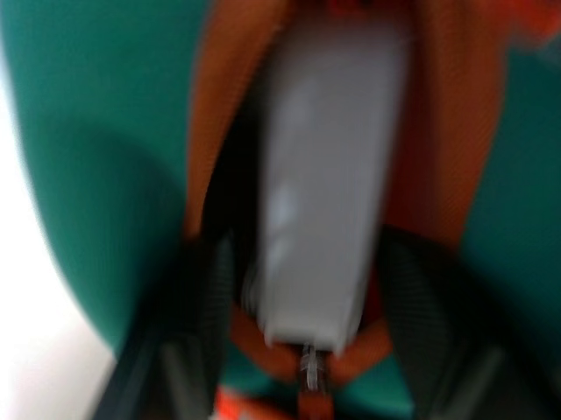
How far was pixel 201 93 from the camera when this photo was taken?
0.215 ft

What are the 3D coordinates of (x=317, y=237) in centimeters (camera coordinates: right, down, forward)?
(0.8, 0.6, 7.5)

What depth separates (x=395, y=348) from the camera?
0.08 meters

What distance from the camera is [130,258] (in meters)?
0.08

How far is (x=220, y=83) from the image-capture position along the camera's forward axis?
2.55 inches

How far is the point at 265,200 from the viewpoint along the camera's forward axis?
73 mm

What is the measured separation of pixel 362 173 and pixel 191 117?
0.116ft

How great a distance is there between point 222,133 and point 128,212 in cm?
2.6

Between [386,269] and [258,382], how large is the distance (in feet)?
0.16

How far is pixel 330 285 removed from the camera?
8.2 cm

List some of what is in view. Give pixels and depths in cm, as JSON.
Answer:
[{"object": "white box", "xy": [323, 174], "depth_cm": 6.9}]

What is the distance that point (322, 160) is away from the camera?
0.07m

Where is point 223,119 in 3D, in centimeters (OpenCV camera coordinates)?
(-1.1, -1.8, 6.8)

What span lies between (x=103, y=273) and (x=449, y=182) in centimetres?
7.7

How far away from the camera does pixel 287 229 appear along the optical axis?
76mm
